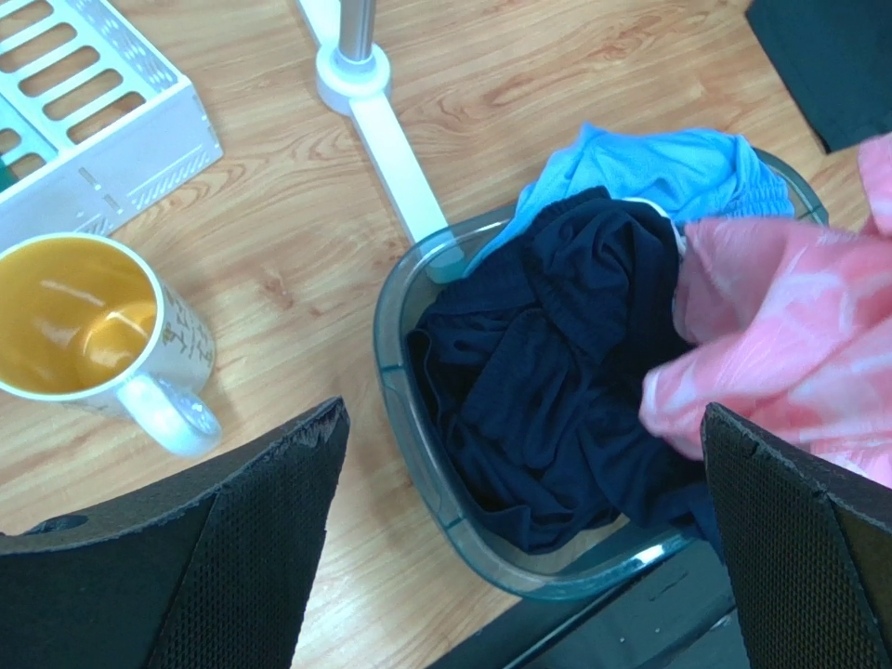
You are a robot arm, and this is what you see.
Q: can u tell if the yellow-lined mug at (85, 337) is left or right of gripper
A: Left
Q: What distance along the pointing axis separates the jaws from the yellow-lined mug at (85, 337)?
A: 0.164m
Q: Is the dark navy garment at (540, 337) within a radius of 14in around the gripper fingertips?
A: Yes
